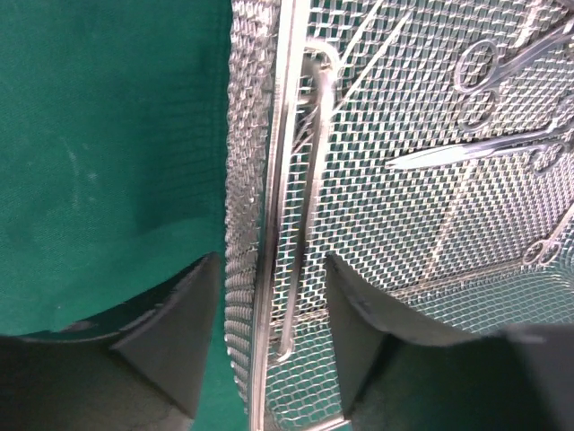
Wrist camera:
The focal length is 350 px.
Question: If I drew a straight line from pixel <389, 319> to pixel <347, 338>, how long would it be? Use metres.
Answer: 0.023

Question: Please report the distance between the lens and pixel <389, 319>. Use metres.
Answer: 0.080

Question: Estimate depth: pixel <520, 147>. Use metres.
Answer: 0.238

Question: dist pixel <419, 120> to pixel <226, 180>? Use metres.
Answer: 0.111

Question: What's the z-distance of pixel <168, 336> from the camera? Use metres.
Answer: 0.086

